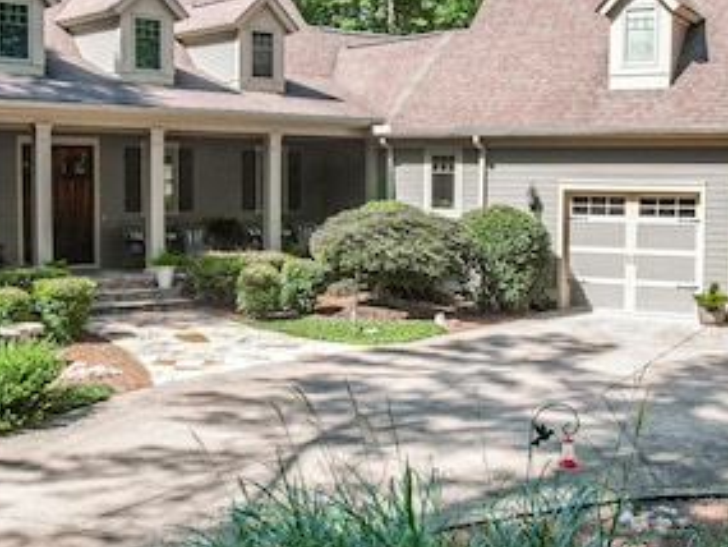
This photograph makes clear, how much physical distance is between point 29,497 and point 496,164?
1238 centimetres

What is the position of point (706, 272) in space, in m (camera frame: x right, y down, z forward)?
(5.80, -0.02, 16.38)

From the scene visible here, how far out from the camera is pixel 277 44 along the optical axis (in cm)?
2010

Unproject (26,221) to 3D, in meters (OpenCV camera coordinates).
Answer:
(-6.30, -0.99, 18.73)

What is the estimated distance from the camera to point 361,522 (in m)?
4.33

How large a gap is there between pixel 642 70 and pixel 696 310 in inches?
171

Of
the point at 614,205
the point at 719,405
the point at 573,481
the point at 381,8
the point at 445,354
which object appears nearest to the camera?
the point at 573,481

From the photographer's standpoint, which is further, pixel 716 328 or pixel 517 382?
pixel 716 328

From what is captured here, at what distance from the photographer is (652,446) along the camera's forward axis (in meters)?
8.86

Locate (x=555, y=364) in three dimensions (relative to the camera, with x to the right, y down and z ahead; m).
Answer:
(2.53, 1.19, 12.86)

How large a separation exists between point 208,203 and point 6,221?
425 cm

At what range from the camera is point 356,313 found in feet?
54.6

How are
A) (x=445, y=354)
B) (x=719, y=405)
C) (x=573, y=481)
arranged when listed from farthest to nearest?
1. (x=445, y=354)
2. (x=719, y=405)
3. (x=573, y=481)

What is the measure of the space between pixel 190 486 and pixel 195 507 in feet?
1.68

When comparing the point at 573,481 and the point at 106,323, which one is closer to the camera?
the point at 573,481

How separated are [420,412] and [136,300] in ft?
26.8

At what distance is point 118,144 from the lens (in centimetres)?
1972

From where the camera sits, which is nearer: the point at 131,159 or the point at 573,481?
the point at 573,481

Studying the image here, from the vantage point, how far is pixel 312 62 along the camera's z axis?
903 inches

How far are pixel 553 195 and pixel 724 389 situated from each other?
7.03 metres

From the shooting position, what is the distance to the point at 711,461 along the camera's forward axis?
8424 mm

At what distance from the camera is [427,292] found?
58.9 ft

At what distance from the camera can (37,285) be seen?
14070 millimetres
